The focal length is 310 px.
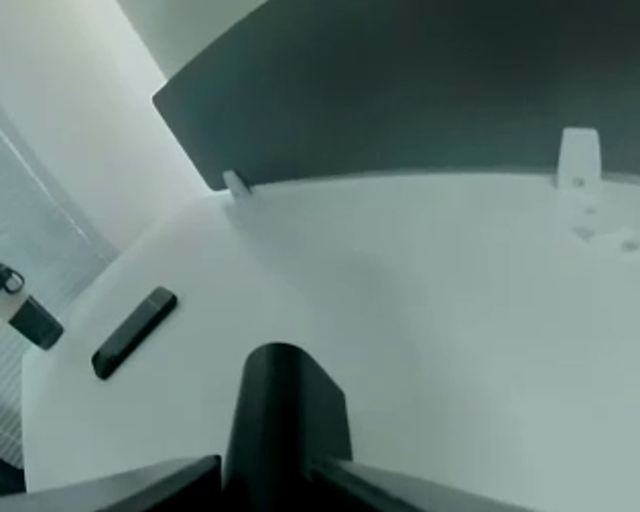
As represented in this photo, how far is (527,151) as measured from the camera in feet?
0.954

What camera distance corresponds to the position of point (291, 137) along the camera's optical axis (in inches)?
17.85

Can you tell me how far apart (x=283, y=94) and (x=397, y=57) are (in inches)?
6.55

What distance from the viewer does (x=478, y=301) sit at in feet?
0.714

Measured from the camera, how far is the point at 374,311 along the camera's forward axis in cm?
24.6

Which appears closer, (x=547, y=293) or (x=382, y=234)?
(x=547, y=293)

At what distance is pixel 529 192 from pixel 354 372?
0.251m

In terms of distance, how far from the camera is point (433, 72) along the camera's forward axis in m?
0.290

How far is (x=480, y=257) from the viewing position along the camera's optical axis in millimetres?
251

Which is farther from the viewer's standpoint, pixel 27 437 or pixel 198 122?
pixel 198 122

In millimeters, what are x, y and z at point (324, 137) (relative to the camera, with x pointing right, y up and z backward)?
(8, 165, -424)

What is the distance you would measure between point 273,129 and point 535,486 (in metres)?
0.495

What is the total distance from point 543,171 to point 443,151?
10.9 cm

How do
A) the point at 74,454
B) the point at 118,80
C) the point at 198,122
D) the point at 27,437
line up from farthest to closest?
the point at 118,80 → the point at 198,122 → the point at 27,437 → the point at 74,454

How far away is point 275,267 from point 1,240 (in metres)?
0.755

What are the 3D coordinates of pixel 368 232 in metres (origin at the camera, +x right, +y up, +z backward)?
(0.052, 0.025, -0.335)

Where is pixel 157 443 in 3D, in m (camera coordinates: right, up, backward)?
(-0.137, -0.160, -0.208)

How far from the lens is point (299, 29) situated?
1.060 ft

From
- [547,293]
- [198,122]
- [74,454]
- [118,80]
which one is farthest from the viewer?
[118,80]

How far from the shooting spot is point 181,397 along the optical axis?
0.243 metres

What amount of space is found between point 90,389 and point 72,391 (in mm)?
55

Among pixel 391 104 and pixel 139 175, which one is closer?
pixel 391 104

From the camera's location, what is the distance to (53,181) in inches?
24.12
